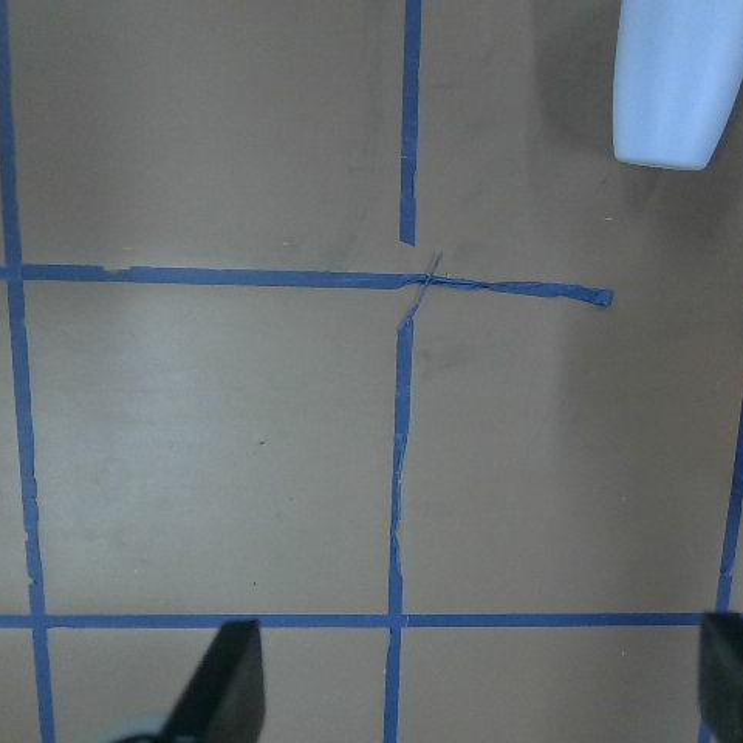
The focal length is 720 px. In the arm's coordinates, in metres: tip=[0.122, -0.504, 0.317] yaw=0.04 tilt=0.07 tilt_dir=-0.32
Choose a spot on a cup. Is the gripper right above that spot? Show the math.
Cup: pixel (683, 85)
Spot straight below the gripper: (410, 398)
Error right in the image ≈ 0.149 m
Error up in the image ≈ 0.180 m
Image right, in the arm's axes = (cos(yaw), sin(yaw)) = (cos(0.04), sin(0.04)) = (0.999, 0.040)
Image up, in the arm's axes = (-sin(yaw), cos(yaw)) = (-0.040, 0.999)
Move = error right * image right + error up * image up = 0.149 * (0.999, 0.040) + 0.180 * (-0.040, 0.999) = (0.142, 0.186) m
Target = tip + move = (0.122, -0.504) + (0.142, 0.186) = (0.264, -0.318) m
Length of the move = sqrt(0.142^2 + 0.186^2) = 0.234 m
Lined up (within 0.02 m)? 0.234 >= 0.02, so no
